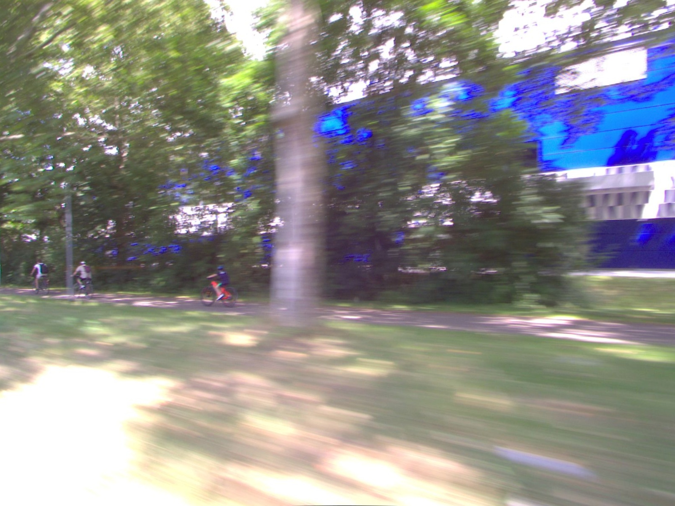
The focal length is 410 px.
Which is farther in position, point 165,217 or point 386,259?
point 165,217

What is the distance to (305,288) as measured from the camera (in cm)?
641

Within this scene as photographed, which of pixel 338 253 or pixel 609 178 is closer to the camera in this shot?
pixel 338 253

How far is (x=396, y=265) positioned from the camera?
52.5 ft

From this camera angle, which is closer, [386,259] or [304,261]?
[304,261]

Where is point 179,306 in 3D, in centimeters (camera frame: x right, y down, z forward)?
(-611, 199, 1612)

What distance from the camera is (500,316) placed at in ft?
40.1

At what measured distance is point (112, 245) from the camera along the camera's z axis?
85.9 feet

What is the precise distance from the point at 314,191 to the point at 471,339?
4.08 m

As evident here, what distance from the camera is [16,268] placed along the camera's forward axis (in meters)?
34.1

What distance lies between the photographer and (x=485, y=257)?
51.9ft

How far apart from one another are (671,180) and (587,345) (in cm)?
2365

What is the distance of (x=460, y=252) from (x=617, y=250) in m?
16.8

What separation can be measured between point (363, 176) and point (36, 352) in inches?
463

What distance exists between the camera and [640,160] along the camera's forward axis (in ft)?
81.3

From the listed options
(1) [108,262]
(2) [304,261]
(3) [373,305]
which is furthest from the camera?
(1) [108,262]

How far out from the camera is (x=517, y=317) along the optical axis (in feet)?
39.4

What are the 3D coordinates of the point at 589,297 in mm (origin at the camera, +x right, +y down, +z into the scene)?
(10118, 1747, 16499)

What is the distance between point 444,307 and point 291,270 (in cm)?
955

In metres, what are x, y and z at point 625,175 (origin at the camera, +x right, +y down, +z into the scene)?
(16.10, -4.19, 23.06)

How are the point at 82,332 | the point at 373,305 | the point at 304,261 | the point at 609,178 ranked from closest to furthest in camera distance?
the point at 304,261 < the point at 82,332 < the point at 373,305 < the point at 609,178

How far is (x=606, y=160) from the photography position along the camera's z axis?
2571 cm

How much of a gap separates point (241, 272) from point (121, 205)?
9.19m
